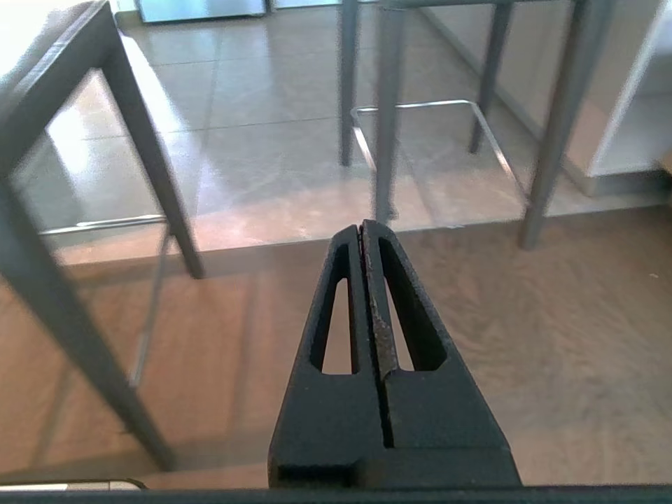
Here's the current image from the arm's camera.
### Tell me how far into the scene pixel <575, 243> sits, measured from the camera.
Depth: 108.0 centimetres.

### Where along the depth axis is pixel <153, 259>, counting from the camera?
107.6 centimetres from the camera.

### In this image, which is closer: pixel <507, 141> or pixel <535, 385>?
The nearer one is pixel <535, 385>.

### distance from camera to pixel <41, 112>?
It's about 42.9 centimetres away.

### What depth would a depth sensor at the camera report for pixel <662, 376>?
83.0 centimetres from the camera.

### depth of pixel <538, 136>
Around 140.7 centimetres.

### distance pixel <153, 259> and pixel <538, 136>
approx 117.8 centimetres

